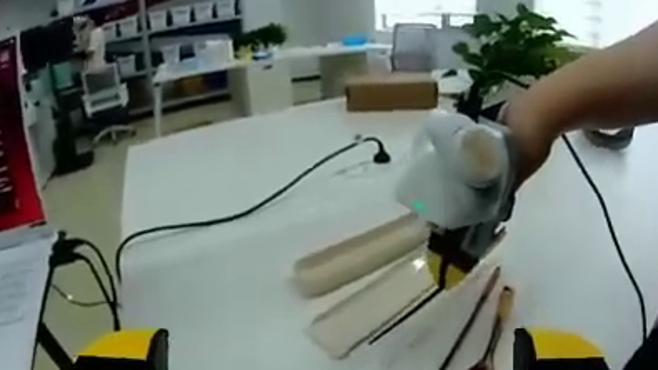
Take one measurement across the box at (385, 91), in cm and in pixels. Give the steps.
Physical size ≈ 30.0 cm
Opposite edges: (345, 93), (437, 89)
Size in the image = √((437 − 345)² + (93 − 89)²) = 92 px
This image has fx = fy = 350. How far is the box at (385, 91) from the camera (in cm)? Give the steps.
Distance from the camera = focal length × physical size / size in the image = 350 × 30.0 / 92 = 114.1 cm
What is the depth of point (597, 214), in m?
0.516
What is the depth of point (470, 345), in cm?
31.9
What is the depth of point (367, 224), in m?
0.542
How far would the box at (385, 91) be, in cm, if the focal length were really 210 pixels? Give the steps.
Distance from the camera = focal length × physical size / size in the image = 210 × 30.0 / 92 = 68.5 cm
